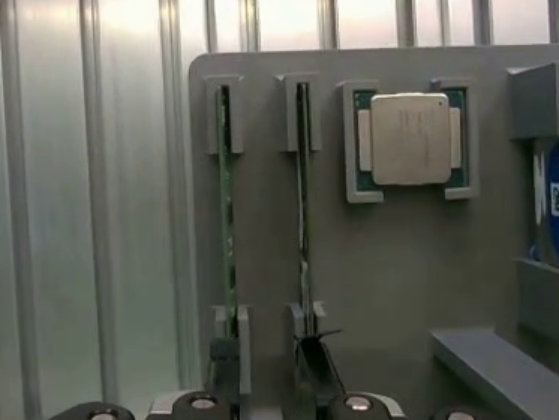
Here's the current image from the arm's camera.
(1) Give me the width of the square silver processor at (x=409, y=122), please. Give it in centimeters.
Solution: Maybe 3.7 centimeters.
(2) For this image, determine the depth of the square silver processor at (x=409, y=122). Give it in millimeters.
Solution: The camera is 278 millimeters from the square silver processor at (x=409, y=122).
